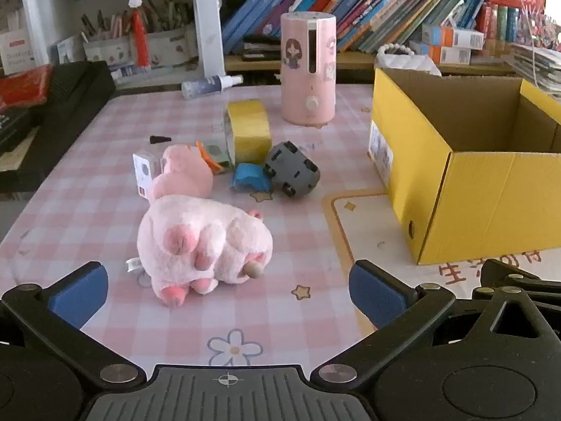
> To drag the pink plush located at [196, 243] toward the centre of the photo, which way should it be pulled, left or right?
(1) right
(2) left
(1) right
> Would turning the camera to the left make the yellow box located at [487, 168] drift toward the edge of the frame?
(1) no
(2) yes
(2) yes
> Within the frame, could more equal-width items be lined up side by side to the left of the yellow box located at [487, 168] than to its right?
(1) yes
(2) no
(1) yes
